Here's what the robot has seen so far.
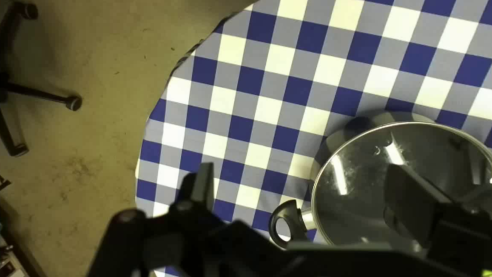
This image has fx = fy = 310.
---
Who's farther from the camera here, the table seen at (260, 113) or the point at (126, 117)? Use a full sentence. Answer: Between the point at (126, 117) and the table seen at (260, 113), the one that lies farther from the camera is the point at (126, 117).
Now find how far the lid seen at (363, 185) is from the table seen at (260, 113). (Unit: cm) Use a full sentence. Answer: Between the table seen at (260, 113) and the lid seen at (363, 185), the distance is 21.6 centimetres.
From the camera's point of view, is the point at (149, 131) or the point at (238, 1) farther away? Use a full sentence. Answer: Comparing the point at (149, 131) and the point at (238, 1), the more distant object is the point at (238, 1).
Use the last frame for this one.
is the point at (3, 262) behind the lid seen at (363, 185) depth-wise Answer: yep
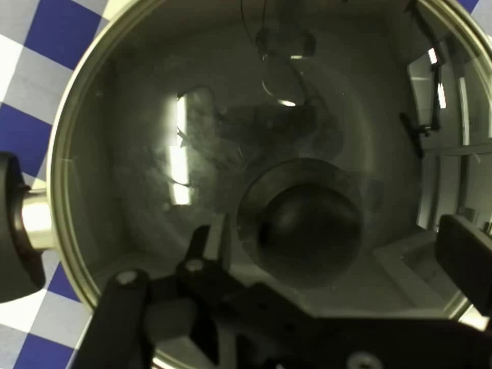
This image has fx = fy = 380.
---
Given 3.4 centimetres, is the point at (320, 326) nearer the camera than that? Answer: nope
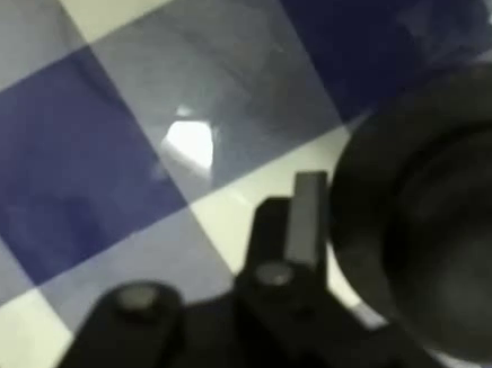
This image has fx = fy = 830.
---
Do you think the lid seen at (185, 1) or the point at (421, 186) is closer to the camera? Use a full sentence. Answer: Between the point at (421, 186) and the lid seen at (185, 1), the nearer to the camera turns out to be the point at (421, 186).
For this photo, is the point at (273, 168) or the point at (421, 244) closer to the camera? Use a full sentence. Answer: Between the point at (421, 244) and the point at (273, 168), the nearer to the camera turns out to be the point at (421, 244).
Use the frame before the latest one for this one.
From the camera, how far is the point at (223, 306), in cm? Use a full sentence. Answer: The distance from the camera to the point at (223, 306) is 9.4 centimetres.
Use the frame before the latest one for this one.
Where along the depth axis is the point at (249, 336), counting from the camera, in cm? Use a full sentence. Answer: The image puts the point at (249, 336) at a depth of 8.7 centimetres.
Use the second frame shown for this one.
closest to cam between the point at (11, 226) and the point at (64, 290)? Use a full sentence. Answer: Comparing how far the point at (11, 226) and the point at (64, 290) are from the camera, the nearer is the point at (11, 226).
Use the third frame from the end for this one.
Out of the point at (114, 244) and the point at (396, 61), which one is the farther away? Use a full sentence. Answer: For the point at (114, 244) versus the point at (396, 61), the deeper object is the point at (396, 61).
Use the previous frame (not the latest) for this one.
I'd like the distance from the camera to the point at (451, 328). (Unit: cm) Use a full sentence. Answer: The estimated depth of the point at (451, 328) from the camera is 9.1 centimetres.
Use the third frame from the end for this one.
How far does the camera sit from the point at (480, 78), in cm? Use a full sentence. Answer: The point at (480, 78) sits 47.9 centimetres from the camera.
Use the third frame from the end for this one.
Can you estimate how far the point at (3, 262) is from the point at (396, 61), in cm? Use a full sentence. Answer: The point at (396, 61) and the point at (3, 262) are 220.9 centimetres apart.
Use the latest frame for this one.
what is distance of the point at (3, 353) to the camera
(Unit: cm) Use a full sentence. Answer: The z-distance from the camera to the point at (3, 353) is 21.3 centimetres.
